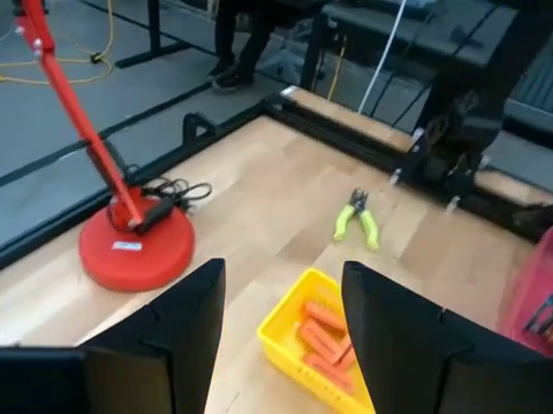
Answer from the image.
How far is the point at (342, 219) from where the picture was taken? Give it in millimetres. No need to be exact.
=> 585
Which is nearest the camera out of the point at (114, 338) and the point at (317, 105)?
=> point at (114, 338)
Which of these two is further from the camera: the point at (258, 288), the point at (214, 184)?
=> point at (214, 184)
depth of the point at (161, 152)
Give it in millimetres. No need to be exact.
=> 2064
